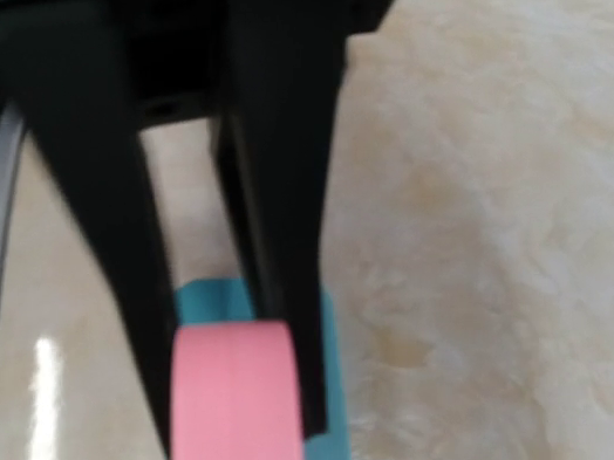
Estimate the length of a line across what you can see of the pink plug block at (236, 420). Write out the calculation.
Actual size: about 1.7 cm
Edges: (172, 423), (301, 418)
Apparent size = sqrt((301 - 172)^2 + (423 - 418)^2) = 129 px
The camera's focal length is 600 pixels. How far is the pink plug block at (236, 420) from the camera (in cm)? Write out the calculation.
Depth = focal length * actual size / apparent size = 600 * 1.7 / 129 = 7.9 cm
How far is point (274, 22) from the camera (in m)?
0.09
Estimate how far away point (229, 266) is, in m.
0.22
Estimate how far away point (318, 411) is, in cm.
10.0
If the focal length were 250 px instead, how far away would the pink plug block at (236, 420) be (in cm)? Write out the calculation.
Depth = focal length * actual size / apparent size = 250 * 1.7 / 129 = 3.3 cm
